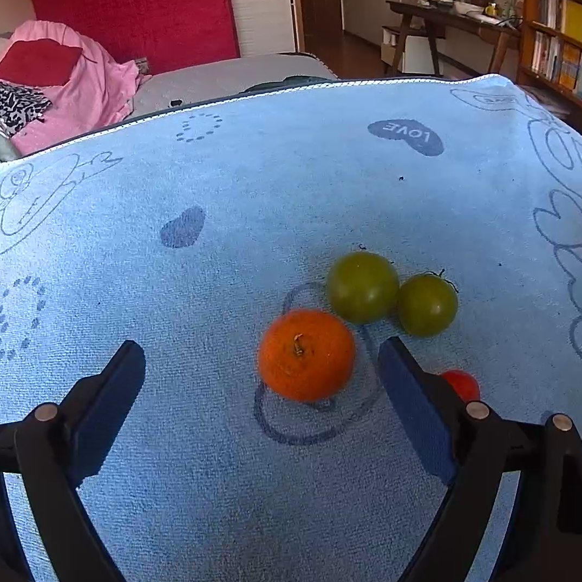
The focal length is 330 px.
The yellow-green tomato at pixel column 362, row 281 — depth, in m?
0.142 m.
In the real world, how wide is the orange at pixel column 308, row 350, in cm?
3.7 cm.
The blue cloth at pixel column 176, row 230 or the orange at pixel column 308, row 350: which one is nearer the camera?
The orange.
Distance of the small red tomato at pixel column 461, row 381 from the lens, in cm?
10.9 cm.
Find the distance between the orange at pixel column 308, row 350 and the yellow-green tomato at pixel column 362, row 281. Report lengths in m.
0.042 m.
